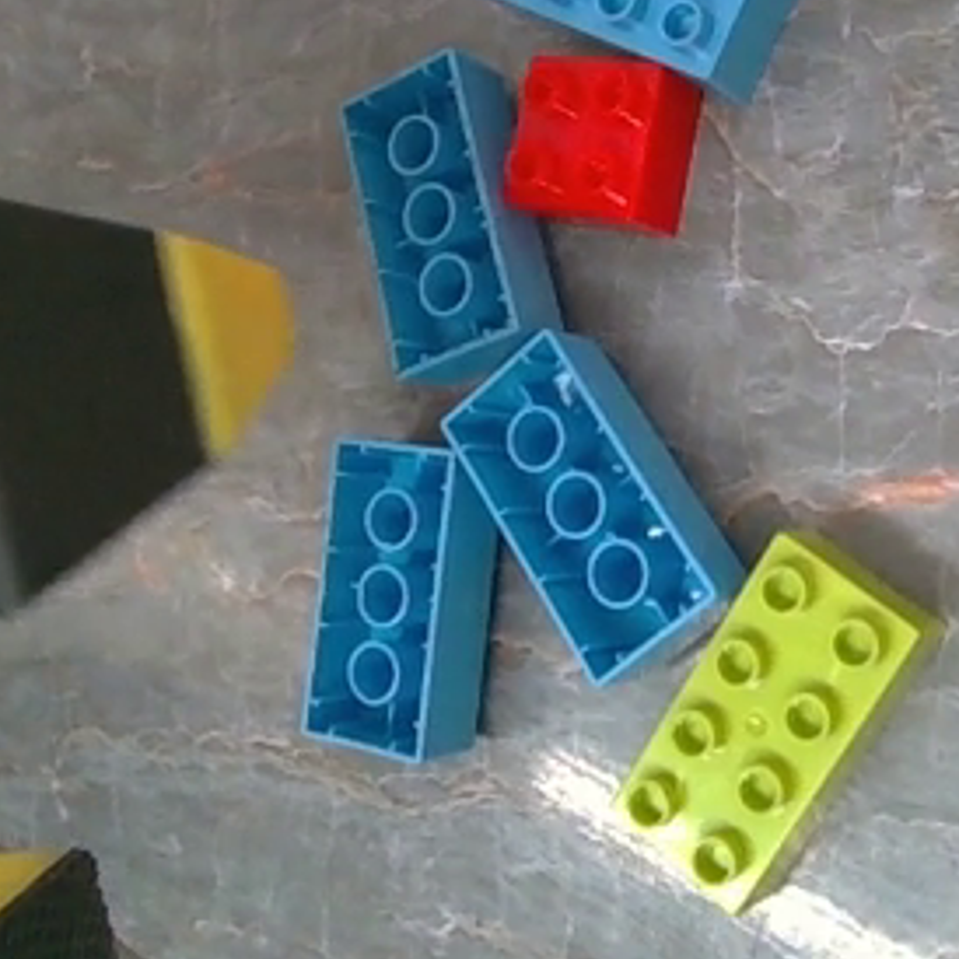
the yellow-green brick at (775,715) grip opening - 3.2 centimeters
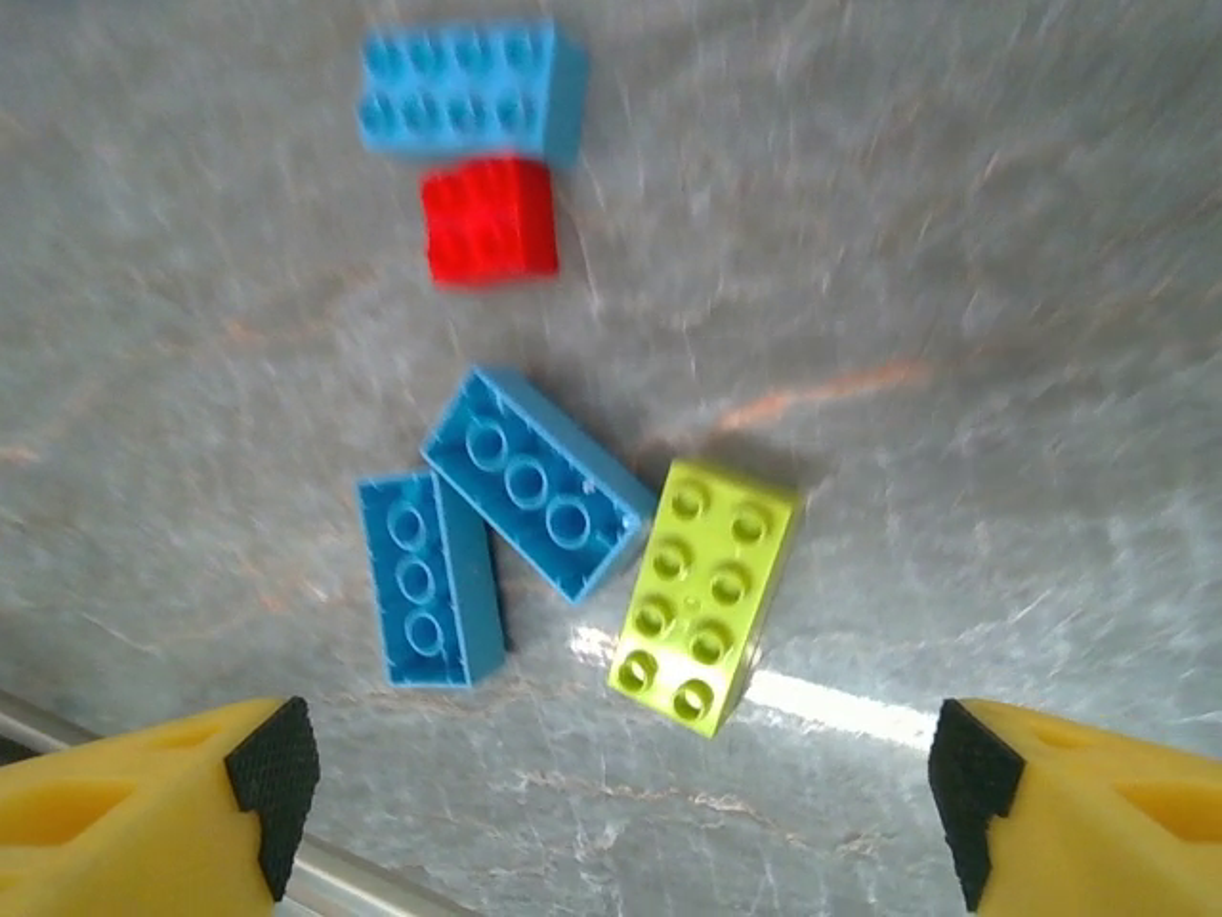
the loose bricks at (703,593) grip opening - 3.3 centimeters
